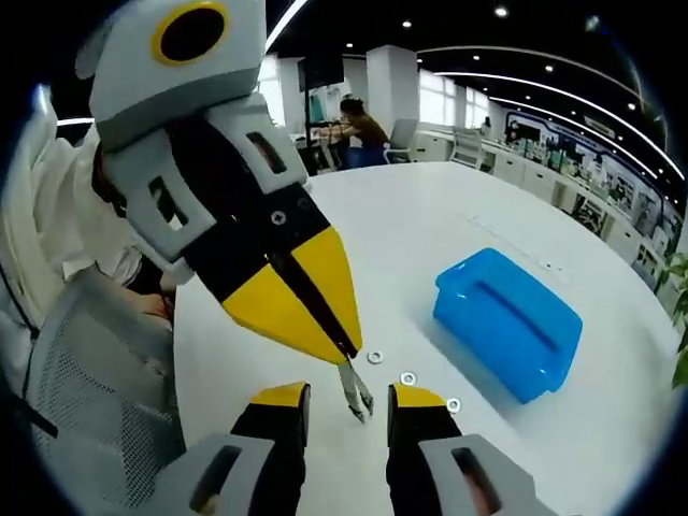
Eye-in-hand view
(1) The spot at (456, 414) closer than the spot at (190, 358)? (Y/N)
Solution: Y.
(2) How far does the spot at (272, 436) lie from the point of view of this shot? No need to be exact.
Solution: 2 inches.
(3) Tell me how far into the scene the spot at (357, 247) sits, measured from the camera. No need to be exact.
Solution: 14 inches.
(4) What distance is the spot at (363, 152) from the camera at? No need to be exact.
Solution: 70 inches.
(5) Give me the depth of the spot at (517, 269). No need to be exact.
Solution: 9 inches.
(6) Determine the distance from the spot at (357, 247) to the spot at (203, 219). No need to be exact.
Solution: 12 inches.
